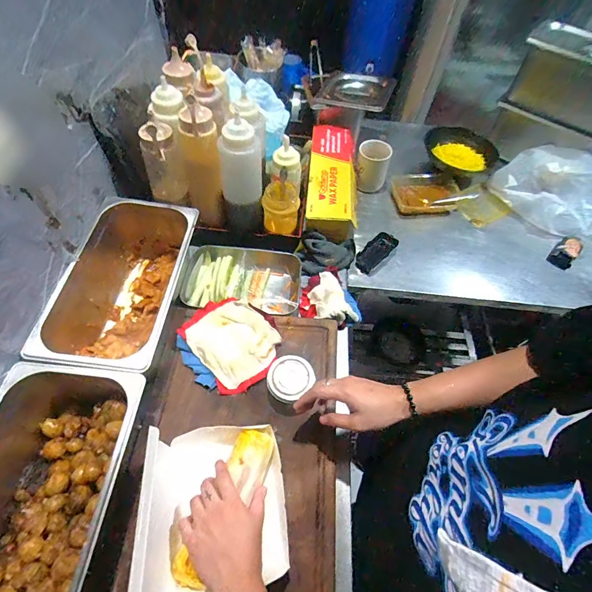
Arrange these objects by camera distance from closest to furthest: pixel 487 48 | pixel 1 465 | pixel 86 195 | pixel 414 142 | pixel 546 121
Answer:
pixel 1 465
pixel 86 195
pixel 546 121
pixel 414 142
pixel 487 48

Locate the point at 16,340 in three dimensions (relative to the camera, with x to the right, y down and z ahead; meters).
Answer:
(-0.381, 0.061, 0.465)

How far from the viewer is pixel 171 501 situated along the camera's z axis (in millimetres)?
463

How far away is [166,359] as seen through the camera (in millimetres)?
595

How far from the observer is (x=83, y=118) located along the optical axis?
0.550 metres

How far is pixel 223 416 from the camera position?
0.549m

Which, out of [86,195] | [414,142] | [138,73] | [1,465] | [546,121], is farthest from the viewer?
[414,142]

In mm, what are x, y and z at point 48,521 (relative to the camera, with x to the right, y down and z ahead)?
(-325, 296, 449)

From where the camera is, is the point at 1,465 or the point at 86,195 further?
the point at 86,195

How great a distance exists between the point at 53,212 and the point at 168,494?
0.437 metres

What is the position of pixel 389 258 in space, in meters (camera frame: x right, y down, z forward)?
(0.211, -0.085, 0.772)

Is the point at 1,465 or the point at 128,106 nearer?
the point at 1,465

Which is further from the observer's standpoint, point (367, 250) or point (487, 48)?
point (487, 48)

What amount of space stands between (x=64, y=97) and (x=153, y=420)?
510 mm

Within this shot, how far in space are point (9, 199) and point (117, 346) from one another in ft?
0.902

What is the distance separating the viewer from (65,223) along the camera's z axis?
0.537 meters

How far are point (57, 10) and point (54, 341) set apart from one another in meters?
0.479

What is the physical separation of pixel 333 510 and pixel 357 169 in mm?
727

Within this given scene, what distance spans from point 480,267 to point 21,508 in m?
0.931

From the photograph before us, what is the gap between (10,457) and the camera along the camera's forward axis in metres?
0.477

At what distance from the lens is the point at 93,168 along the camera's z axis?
0.595 m

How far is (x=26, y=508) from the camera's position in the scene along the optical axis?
45.4 cm

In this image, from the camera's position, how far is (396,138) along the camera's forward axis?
1.027m
